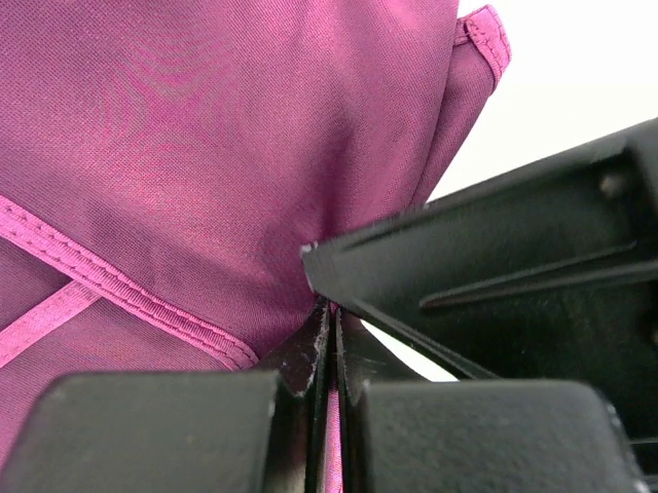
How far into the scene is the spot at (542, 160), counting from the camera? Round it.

3 in

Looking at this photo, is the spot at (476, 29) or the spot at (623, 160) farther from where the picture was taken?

the spot at (476, 29)

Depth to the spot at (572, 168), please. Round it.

3 in

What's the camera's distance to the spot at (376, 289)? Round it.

4 in

